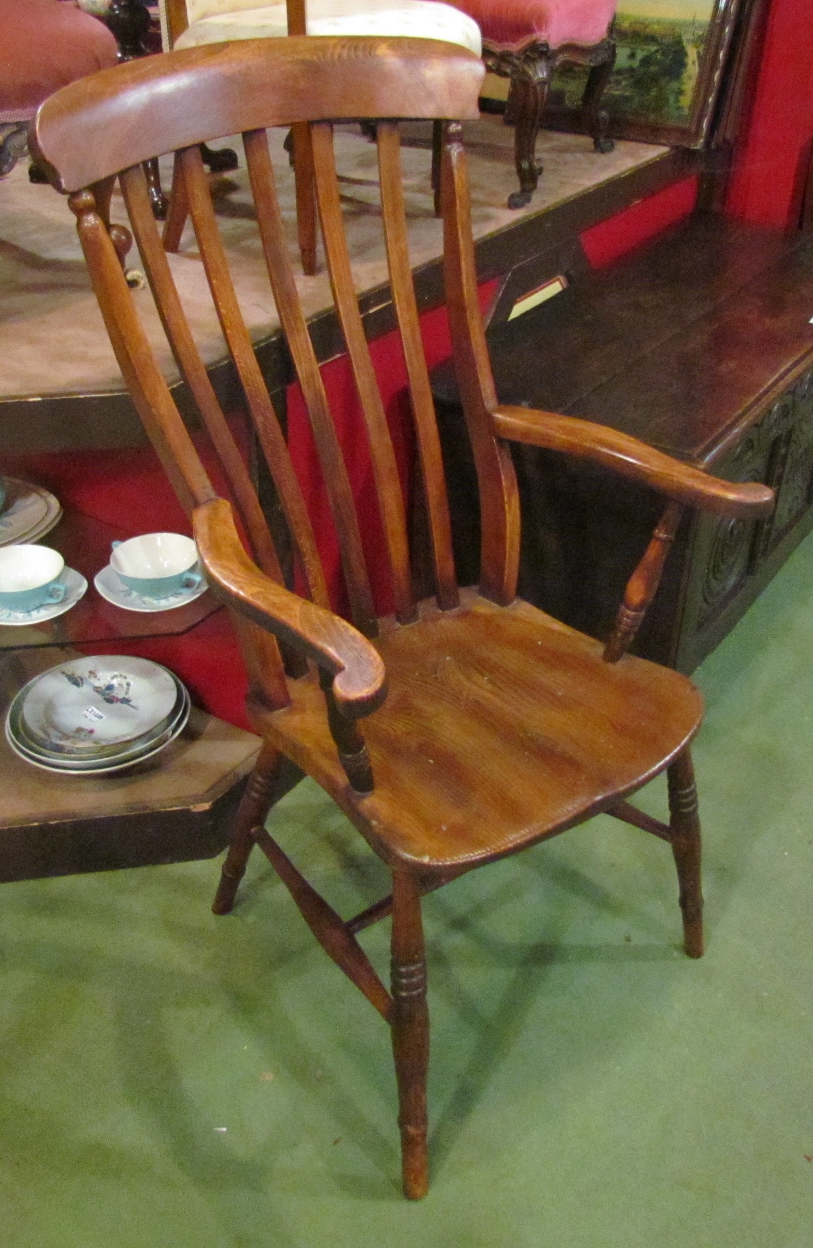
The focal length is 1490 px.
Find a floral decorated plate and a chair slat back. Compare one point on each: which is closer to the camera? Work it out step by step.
Floral decorated plate: pixel (95, 752), depth ≈ 207.3 cm
Chair slat back: pixel (258, 108), depth ≈ 161.6 cm
Comparison: 161.6 < 207.3
Closer to the camera: chair slat back
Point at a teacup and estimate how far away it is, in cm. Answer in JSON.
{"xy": [156, 564], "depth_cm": 196.4}
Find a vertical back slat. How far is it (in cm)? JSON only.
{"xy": [310, 381], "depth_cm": 171.5}
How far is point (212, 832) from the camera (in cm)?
211.6
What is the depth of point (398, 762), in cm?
165.4
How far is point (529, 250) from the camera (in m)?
2.37
